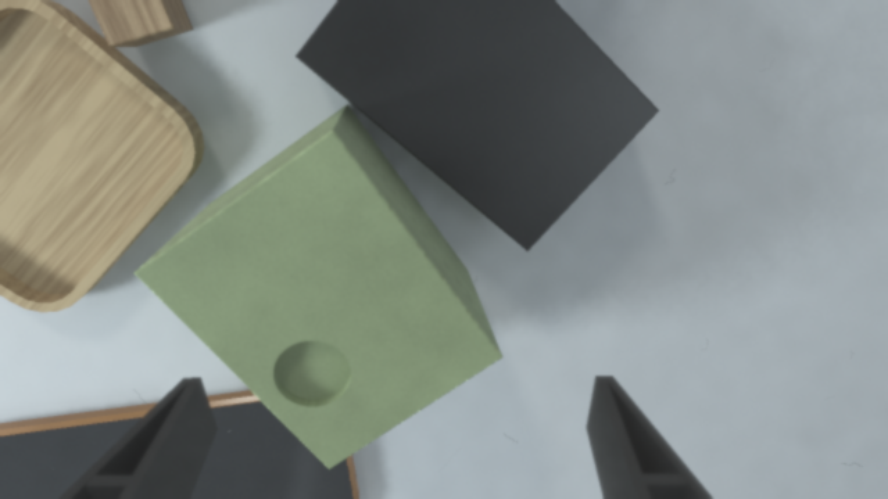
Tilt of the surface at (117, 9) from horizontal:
0 degrees
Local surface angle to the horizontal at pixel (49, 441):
0 degrees
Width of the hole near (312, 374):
0.022m
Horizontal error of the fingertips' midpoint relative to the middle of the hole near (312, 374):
0.032m
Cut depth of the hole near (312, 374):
0.004m
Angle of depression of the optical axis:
69 degrees
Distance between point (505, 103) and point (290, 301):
0.091m
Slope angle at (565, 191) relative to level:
0 degrees
